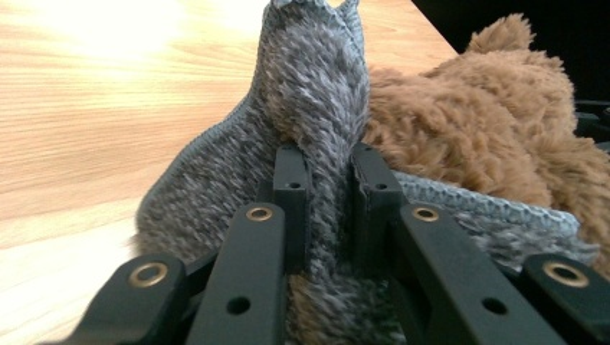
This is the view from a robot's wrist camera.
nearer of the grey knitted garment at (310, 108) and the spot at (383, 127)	the grey knitted garment at (310, 108)
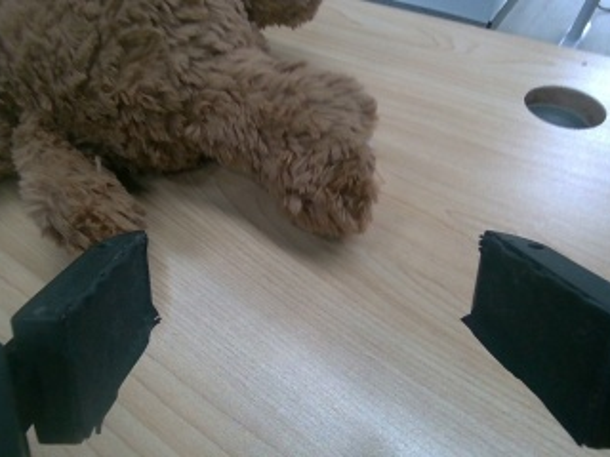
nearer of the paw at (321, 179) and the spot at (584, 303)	the spot at (584, 303)
